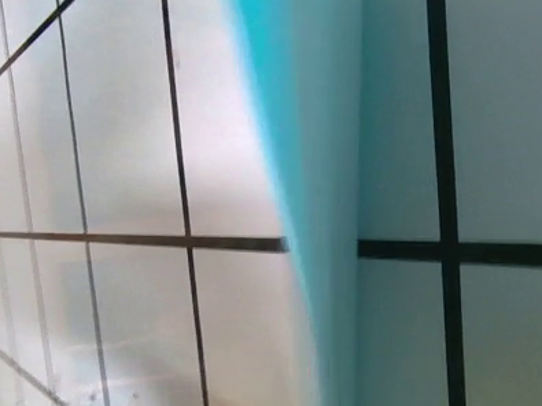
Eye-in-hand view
**Estimate depth: the point at (365, 18). Reply in plain English.**
Along the camera's viewing axis, the point at (365, 18) is 4.3 inches out.

**What's the range from the camera to the point at (535, 8)? Reply in plain English.**
The distance from the camera to the point at (535, 8) comes out to 3.1 inches.

**Guess how far the point at (523, 239) is from the lens. Reply in plain English.**
The point at (523, 239) appears at a camera distance of 3.3 inches.

**The point at (535, 8) is how far from the point at (198, 248)? Reply in plain English.**
The segment joining the point at (198, 248) and the point at (535, 8) has a length of 4.7 inches.

